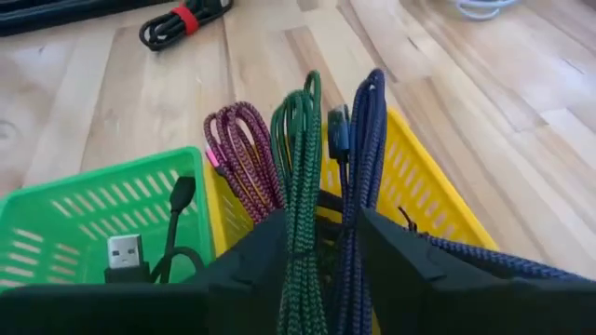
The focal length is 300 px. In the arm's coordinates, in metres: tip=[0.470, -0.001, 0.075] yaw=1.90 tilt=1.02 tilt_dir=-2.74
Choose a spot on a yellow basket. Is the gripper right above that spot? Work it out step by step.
Yellow basket: at (424, 190)
Spot straight below the gripper: (327, 253)
Gap right in the picture ≈ 0.051 m
Gap up in the picture ≈ 0.033 m
Picture right, in the arm's axes = (cos(yaw), sin(yaw)) = (cos(1.90), sin(1.90)) = (-0.323, 0.946)
Picture up, in the arm's axes = (-sin(yaw), cos(yaw)) = (-0.946, -0.323)
Move = gap right * picture right + gap up * picture up = 0.051 * (-0.323, 0.946) + 0.033 * (-0.946, -0.323) = (-0.048, 0.038) m
Goal = tip + move = (0.470, -0.001) + (-0.048, 0.038) = (0.422, 0.037) m
Length of the move = sqrt((-0.048)^2 + 0.038^2) = 0.061 m
Lined up (within 0.02 m)? 0.061 >= 0.02, so no
